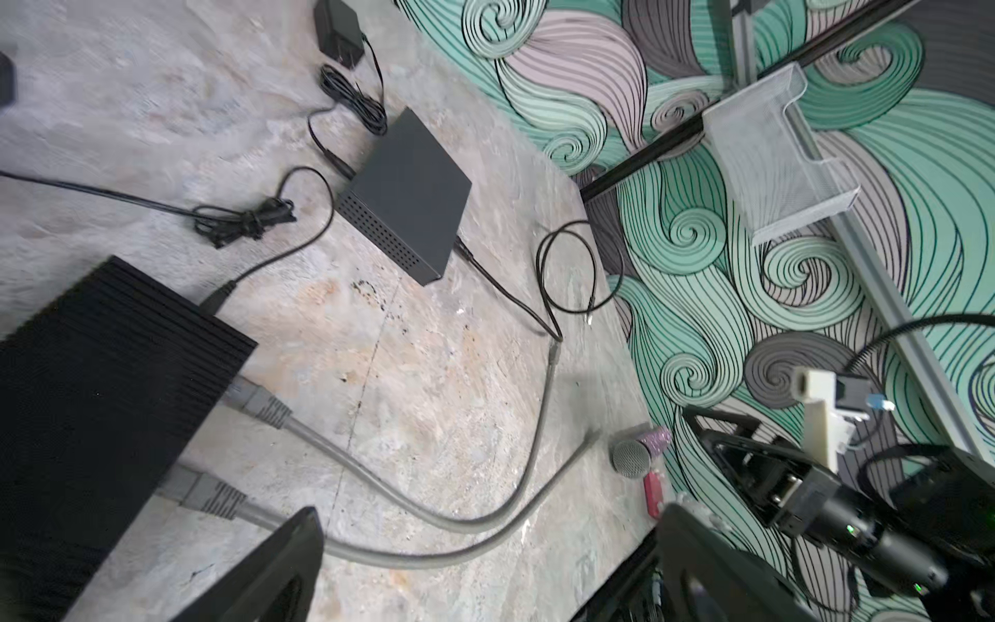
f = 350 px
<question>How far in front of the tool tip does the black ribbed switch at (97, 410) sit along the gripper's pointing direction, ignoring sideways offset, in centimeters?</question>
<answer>approx. 4.3 cm</answer>
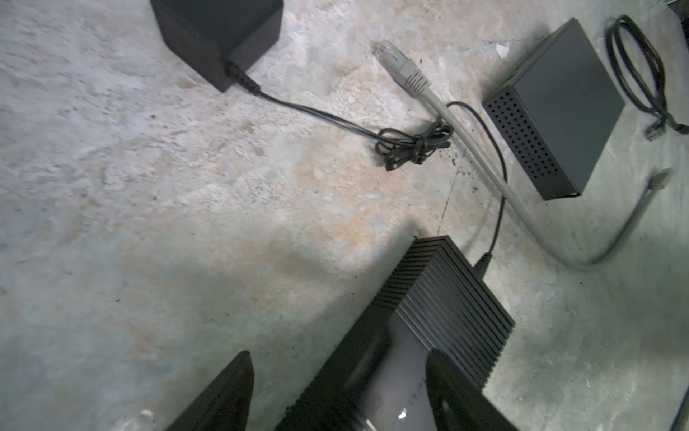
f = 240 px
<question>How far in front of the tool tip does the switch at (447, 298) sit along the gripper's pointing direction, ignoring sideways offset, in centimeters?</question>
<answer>approx. 3.2 cm</answer>
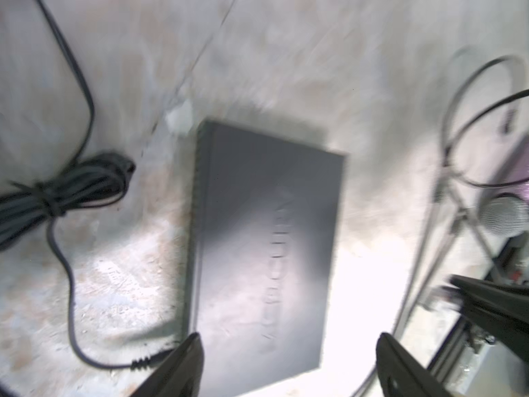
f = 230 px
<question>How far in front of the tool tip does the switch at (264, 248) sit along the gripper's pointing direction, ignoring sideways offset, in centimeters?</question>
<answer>approx. 5.9 cm</answer>
